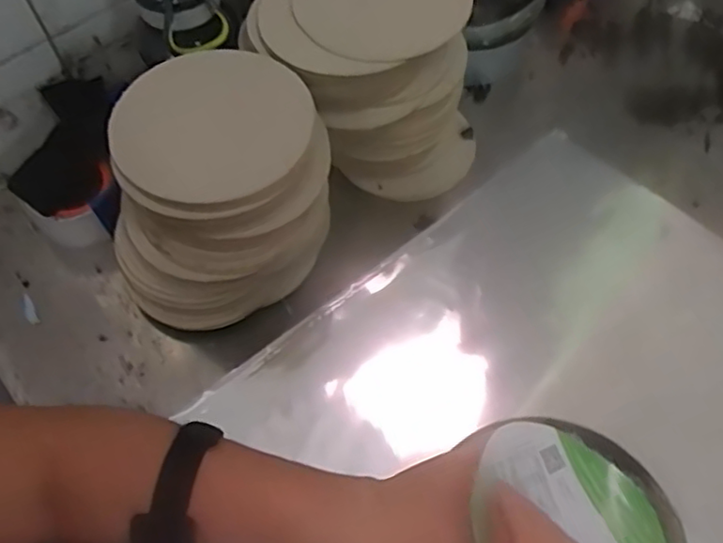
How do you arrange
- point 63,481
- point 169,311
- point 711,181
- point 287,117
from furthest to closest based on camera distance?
point 711,181
point 169,311
point 287,117
point 63,481

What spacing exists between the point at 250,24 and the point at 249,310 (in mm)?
242

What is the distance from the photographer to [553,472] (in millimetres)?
423

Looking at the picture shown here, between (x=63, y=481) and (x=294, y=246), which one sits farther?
(x=294, y=246)

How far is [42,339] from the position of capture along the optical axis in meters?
0.56

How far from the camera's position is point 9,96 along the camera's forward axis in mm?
595

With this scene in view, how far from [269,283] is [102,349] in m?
0.16

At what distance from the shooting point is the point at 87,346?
1.803 feet

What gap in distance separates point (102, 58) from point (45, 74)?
0.05 meters

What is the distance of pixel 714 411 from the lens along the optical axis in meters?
0.52

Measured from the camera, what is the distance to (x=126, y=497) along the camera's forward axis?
0.37 meters

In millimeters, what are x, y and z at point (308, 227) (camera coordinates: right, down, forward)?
(-43, -35, 510)

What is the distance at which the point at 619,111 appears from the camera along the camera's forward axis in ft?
2.27

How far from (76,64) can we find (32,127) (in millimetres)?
76

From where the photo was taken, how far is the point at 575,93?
2.344ft

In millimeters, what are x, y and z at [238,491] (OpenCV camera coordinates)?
(-73, 129, 372)

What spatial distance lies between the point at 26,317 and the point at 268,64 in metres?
0.31

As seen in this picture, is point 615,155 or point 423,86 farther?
point 615,155

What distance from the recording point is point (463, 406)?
52.7 centimetres

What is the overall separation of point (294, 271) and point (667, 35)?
1.781 ft

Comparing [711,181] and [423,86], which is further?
[711,181]

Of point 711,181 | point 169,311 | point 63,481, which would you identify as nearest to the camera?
point 63,481

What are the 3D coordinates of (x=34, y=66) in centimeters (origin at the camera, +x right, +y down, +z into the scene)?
(-30.6, -19.2, 59.3)
